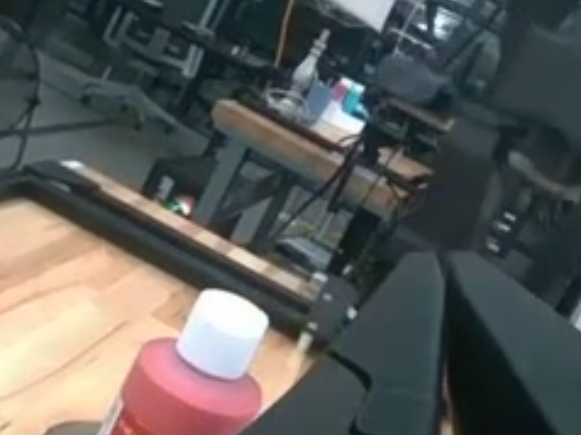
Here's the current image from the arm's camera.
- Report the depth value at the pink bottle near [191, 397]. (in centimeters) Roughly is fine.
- It's 26 cm away.
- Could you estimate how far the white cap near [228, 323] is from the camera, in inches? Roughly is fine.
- Roughly 11 in.
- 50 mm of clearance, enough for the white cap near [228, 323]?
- Yes.
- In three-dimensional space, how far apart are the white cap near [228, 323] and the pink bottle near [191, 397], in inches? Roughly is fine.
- approx 1 in
